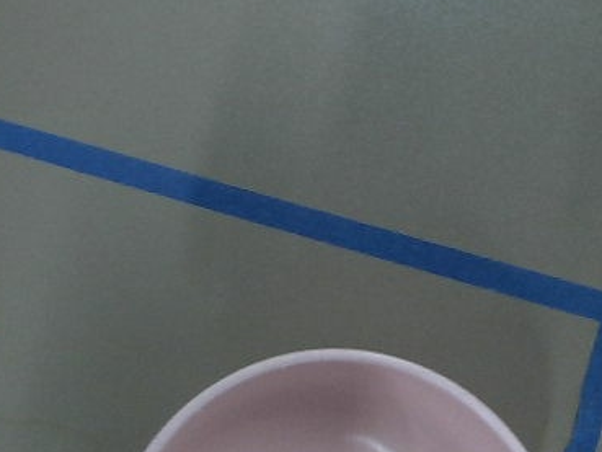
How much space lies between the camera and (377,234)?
10.21 inches

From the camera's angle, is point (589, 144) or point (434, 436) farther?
point (589, 144)

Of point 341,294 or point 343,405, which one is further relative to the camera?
point 341,294

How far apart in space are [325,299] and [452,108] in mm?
79

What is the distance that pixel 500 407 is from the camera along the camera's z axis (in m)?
0.258

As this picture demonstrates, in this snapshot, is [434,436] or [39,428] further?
[39,428]

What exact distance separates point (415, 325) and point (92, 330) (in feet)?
0.368

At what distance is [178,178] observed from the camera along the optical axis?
0.264 m

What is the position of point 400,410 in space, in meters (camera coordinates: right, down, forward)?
(0.030, 0.055, 0.230)

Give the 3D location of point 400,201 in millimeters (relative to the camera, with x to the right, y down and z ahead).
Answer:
(34, -9, 259)

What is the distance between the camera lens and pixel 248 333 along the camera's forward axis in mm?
264

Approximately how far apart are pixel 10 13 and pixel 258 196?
0.363 ft

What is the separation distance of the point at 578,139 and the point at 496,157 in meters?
0.028

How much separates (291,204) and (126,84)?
0.072m

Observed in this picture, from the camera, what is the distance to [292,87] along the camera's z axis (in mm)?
261

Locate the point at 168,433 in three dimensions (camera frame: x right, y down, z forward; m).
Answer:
(-0.035, 0.056, 0.207)

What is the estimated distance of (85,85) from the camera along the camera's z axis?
0.266 metres

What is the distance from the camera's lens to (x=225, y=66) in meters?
0.262

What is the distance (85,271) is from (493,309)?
0.466ft

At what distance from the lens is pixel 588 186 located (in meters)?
0.254

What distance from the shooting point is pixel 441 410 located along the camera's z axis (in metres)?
0.213
